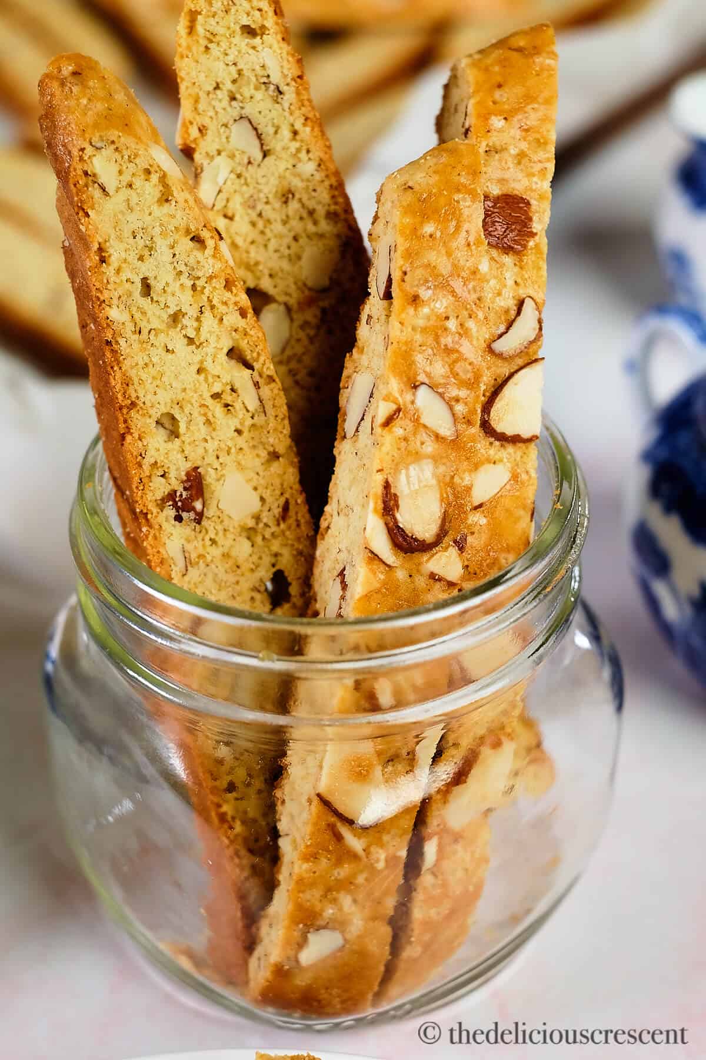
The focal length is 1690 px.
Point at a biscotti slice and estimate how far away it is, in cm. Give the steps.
Position in the image: (511, 344)
Endpoints: (408, 990), (526, 33)
Span in the image = √((526 - 408)² + (990 - 33)²) = 964 px
Actual span ≈ 14.0 cm
Depth = focal length × actual span / span in the image = 1690 × 14.0 / 964 = 24.5 cm
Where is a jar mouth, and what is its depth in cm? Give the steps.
Position in the image: (194, 609)
Endpoints: (79, 567), (579, 550)
Span in the image = √((579 - 79)² + (567 - 550)²) = 500 px
Actual span ≈ 7.4 cm
Depth = focal length × actual span / span in the image = 1690 × 7.4 / 500 = 25.0 cm
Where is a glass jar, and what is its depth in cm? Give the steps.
Position in the image: (350, 768)
Endpoints: (58, 781), (613, 756)
Span in the image = √((613 - 58)² + (781 - 756)²) = 556 px
Actual span ≈ 8.5 cm
Depth = focal length × actual span / span in the image = 1690 × 8.5 / 556 = 25.8 cm
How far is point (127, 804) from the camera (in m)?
0.275
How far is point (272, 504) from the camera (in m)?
0.260
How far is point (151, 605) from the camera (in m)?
0.245
